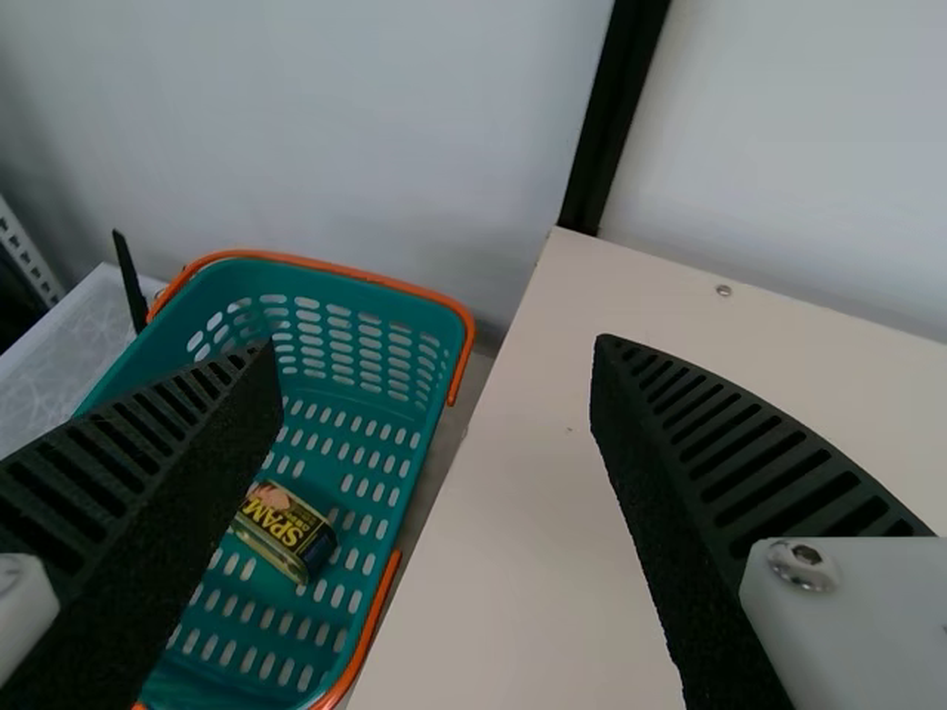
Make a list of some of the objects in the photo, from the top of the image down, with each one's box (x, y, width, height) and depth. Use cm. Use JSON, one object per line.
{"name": "green plastic basket", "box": [81, 251, 393, 459], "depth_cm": 64.2}
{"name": "spam can", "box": [231, 481, 106, 103], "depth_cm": 53.2}

